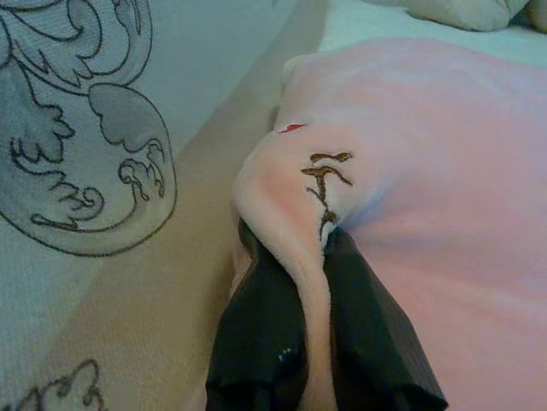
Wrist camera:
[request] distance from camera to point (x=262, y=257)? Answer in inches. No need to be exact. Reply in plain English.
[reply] Relative to the camera, point (x=262, y=257) sits at a depth of 3 in.
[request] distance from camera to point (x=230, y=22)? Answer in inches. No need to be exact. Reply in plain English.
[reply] Relative to the camera, point (x=230, y=22) sits at a depth of 12 in.
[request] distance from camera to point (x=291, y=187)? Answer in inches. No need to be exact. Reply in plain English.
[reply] Relative to the camera, point (x=291, y=187) sits at a depth of 3 in.
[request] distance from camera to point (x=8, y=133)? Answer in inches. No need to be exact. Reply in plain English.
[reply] Relative to the camera, point (x=8, y=133) sits at a depth of 4 in.
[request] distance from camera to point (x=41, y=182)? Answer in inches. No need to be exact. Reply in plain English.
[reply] Relative to the camera, point (x=41, y=182) sits at a depth of 5 in.
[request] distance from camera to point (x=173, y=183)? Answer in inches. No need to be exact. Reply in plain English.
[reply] Relative to the camera, point (x=173, y=183) sits at a depth of 8 in.
